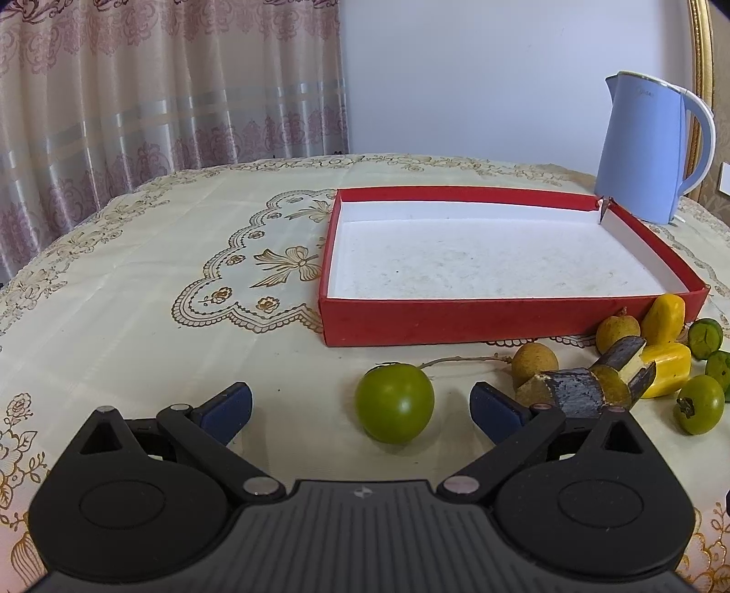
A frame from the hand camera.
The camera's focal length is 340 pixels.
Question: distance camera the point at (x=478, y=563)
Give it in centimetres. Round it. Tell me briefly.
Answer: It's roughly 4 centimeters from the lens.

Question: Need depth of the point at (x=325, y=376) from the camera. Give it in centimetres. Round it. Tell me briefly.
Answer: Maybe 18 centimeters.

Question: the depth at the point at (x=438, y=444), in centimetres? Round it. Tell me briefly.
Answer: The camera is 14 centimeters from the point at (x=438, y=444).

Question: As seen in the photo, which lies farther from the camera: the point at (x=208, y=111) or the point at (x=364, y=60)? Tell me briefly.
Answer: The point at (x=364, y=60) sits farther back.

Question: Tell me the distance from the camera to the point at (x=193, y=285). Give it in centimetres. Round it. Tell me briefly.
Answer: Maybe 26 centimeters.

Question: Need depth of the point at (x=322, y=120) from the camera. Give it in centimetres. Round it. Tell me briefly.
Answer: I'd estimate 121 centimeters.

Question: what is distance between the point at (x=438, y=444) and the point at (x=325, y=376)
Give it in centimetres. Round it. Tell me briefly.
Answer: I'd say 7 centimeters.

